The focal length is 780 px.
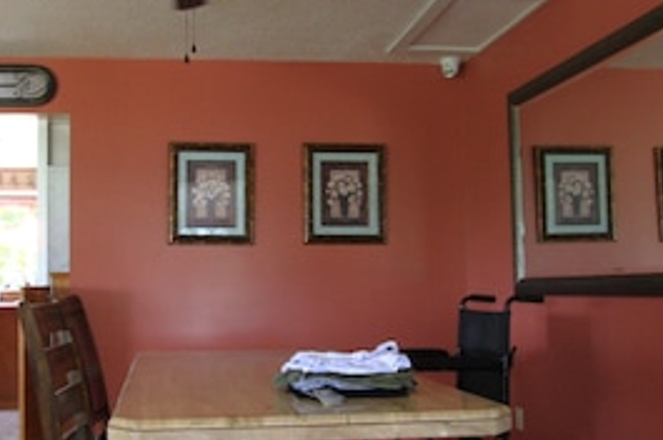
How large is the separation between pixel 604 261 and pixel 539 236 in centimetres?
54

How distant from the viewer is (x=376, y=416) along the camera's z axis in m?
1.63

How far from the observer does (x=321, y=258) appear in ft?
14.6

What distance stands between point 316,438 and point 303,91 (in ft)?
10.3

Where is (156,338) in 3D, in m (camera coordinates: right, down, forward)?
(-0.98, 0.66, 4.24)

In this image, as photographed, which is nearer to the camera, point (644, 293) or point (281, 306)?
point (644, 293)

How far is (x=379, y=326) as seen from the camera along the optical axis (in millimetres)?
4498

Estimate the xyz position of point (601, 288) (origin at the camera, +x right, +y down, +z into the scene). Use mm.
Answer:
(1043, 270, 3244)

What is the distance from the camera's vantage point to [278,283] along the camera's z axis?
439 cm

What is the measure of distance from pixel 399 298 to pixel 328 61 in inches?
55.8

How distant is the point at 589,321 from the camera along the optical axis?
338 cm

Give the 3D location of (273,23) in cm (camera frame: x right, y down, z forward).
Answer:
(-29, -97, 383)

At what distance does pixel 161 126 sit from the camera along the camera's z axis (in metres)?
4.32

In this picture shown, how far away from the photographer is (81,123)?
13.9ft

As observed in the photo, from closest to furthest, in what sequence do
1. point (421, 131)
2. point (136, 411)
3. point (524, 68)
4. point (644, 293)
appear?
point (136, 411) → point (644, 293) → point (524, 68) → point (421, 131)

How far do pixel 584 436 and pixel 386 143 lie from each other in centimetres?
192

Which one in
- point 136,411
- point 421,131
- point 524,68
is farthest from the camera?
point 421,131

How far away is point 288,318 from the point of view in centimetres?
438

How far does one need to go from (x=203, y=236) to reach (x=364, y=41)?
1.37 metres

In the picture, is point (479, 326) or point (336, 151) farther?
point (336, 151)

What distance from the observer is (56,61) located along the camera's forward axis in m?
4.24

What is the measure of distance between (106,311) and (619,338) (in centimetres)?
254
